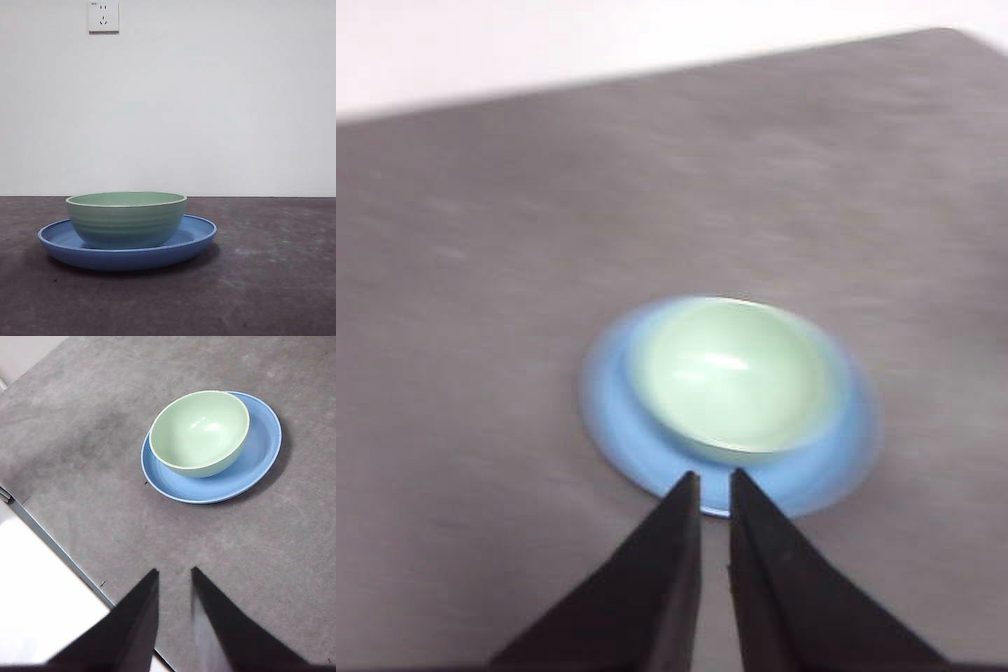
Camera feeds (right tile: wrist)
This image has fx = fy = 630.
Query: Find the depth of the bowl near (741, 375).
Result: 50.5 cm
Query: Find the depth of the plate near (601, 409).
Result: 47.2 cm
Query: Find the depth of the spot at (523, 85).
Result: 82.3 cm
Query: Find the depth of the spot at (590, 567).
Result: 39.5 cm
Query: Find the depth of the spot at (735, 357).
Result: 50.9 cm
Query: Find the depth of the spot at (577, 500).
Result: 42.7 cm
